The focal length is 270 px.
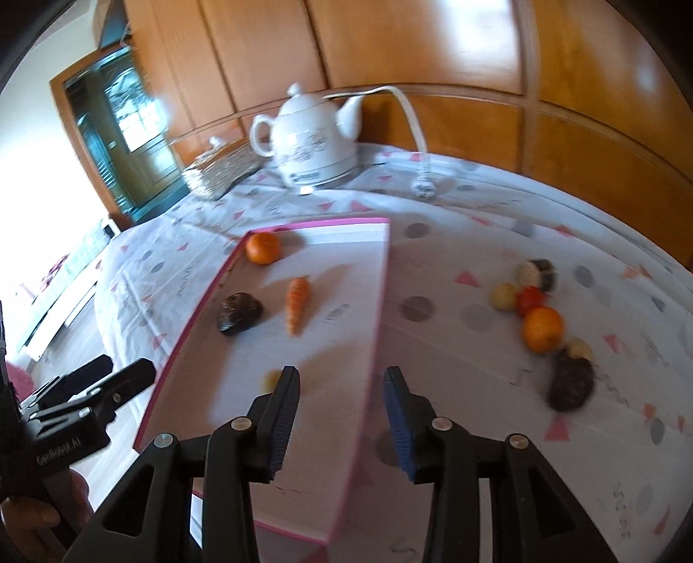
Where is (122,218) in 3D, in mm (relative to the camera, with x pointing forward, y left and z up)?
(1698, 1940, 746)

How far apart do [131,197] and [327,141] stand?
13.388 feet

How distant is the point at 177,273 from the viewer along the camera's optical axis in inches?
14.51

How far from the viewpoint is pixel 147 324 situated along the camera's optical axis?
30.1 centimetres

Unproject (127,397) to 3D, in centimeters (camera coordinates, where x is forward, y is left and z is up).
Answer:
(11.2, 12.5, -5.6)

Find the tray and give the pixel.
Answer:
(377, 303)

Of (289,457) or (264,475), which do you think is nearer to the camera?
(264,475)

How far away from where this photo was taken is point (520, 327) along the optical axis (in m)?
0.200

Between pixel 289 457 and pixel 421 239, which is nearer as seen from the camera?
pixel 289 457

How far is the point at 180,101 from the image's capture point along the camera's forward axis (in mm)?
708

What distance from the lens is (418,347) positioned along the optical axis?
20.8 cm

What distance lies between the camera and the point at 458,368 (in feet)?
0.623

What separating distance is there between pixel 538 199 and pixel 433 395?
12.93 inches

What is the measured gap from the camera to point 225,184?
1.798 feet

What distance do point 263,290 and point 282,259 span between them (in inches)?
2.00

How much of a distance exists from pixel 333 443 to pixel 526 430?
0.144 meters

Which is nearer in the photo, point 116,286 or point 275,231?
point 275,231

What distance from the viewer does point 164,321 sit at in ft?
0.974
